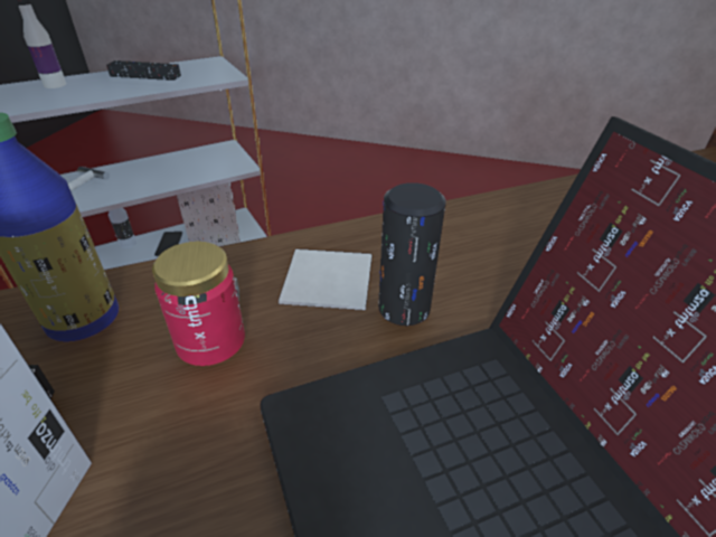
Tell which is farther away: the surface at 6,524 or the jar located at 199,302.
the jar located at 199,302
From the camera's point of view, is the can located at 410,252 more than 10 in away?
yes
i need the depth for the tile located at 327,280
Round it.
about 20 in
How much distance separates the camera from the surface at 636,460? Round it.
about 13 in
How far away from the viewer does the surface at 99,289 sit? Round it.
about 18 in
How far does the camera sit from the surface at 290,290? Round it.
about 20 in
